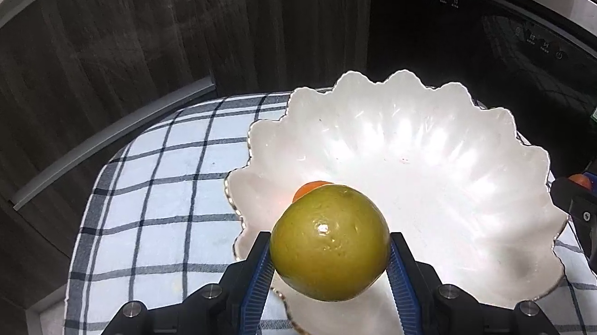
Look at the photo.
I'm about to grab the green round fruit. How wide is it?
1: 4 centimeters
2: 17 centimeters
3: 9 centimeters
4: 2 centimeters

1

If you measured from the camera, would the built-in oven at (532, 48) or the green round fruit be closer?
1: the green round fruit
2: the built-in oven

1

What's the 3D distance the white scalloped bowl at (445, 167) to the green round fruit at (329, 243)?
1: 23 centimeters
2: 38 centimeters

1

